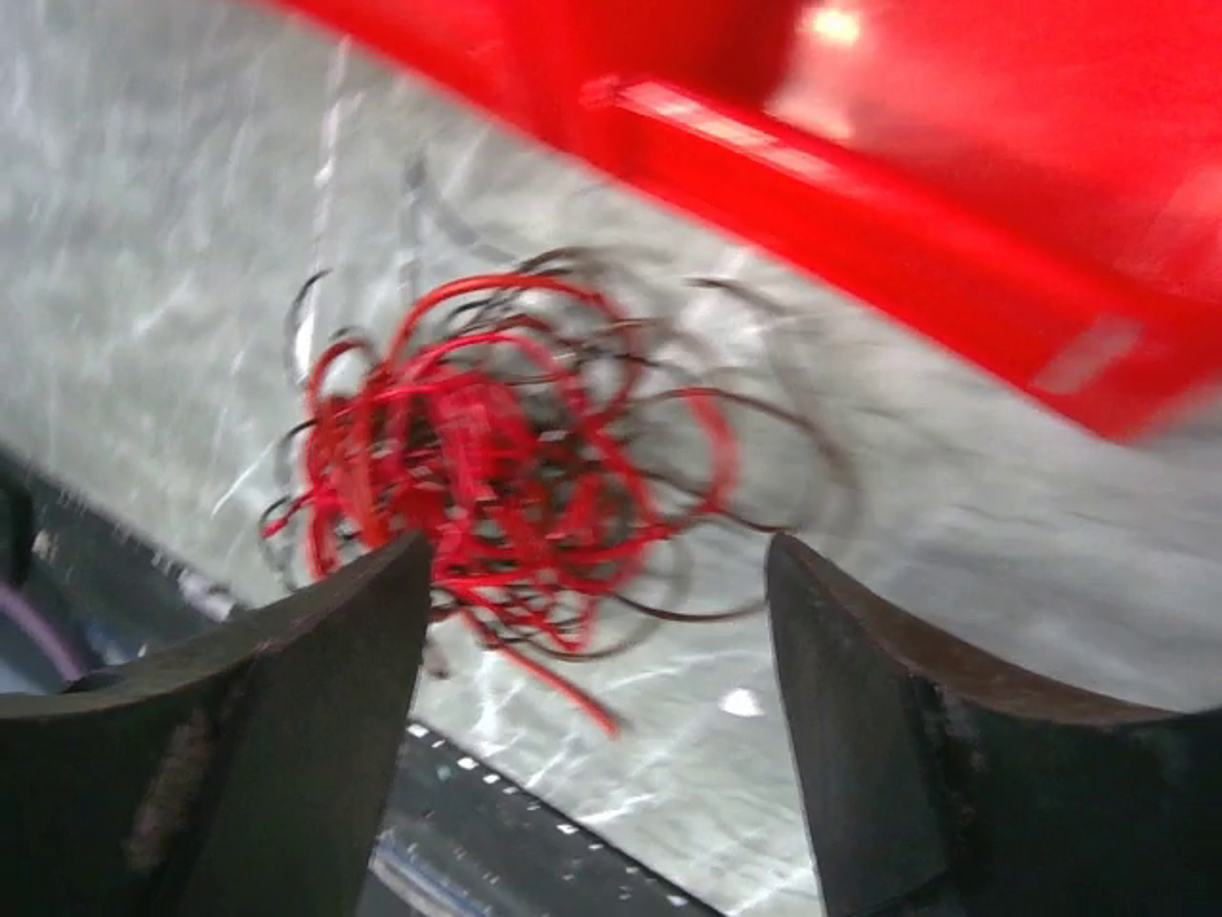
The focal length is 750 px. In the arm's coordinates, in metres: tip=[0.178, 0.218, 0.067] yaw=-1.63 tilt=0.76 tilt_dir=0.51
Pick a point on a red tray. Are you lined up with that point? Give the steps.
Red tray: pixel (999, 170)
Spot straight below the gripper: (703, 478)
Error right in the image ≈ 0.062 m
Error up in the image ≈ 0.073 m
Image right, in the arm's axes = (cos(yaw), sin(yaw)) = (cos(-1.63), sin(-1.63)) = (-0.059, -0.998)
Image up, in the arm's axes = (-sin(yaw), cos(yaw)) = (0.998, -0.059)
Move = error right × image right + error up × image up = 0.062 × (-0.059, -0.998) + 0.073 × (0.998, -0.059) = (0.069, -0.066) m
Goal = tip + move = (0.178, 0.218) + (0.069, -0.066) = (0.247, 0.152) m
Distance to move = √(0.069² + (-0.066)²) = 0.095 m
Lined up (within 0.02 m)? 0.095 ≥ 0.02, so no
